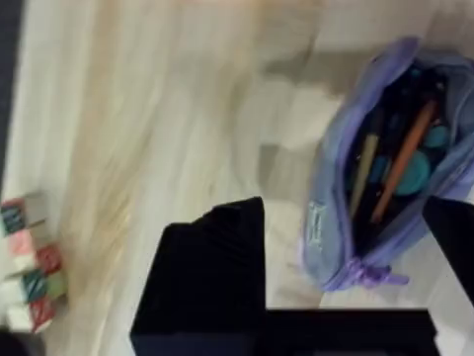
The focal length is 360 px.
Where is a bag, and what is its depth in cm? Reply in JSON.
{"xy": [346, 262], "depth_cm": 26.2}
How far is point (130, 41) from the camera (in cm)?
37.2
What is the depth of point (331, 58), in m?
0.327
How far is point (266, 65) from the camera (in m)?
0.343
